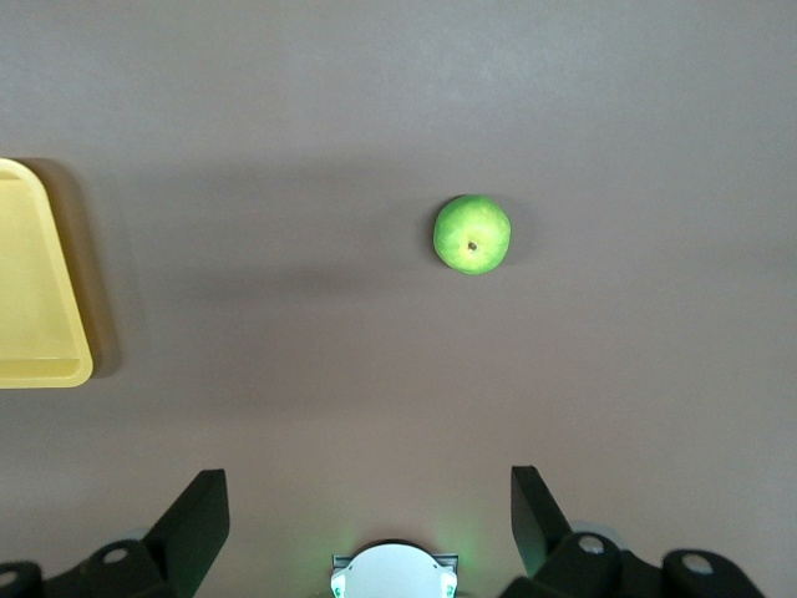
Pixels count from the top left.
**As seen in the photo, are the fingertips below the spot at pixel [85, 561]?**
No.

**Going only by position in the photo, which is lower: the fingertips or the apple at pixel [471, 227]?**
The fingertips.

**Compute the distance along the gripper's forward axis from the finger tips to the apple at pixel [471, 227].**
317 millimetres.

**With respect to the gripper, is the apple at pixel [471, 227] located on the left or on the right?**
Right.

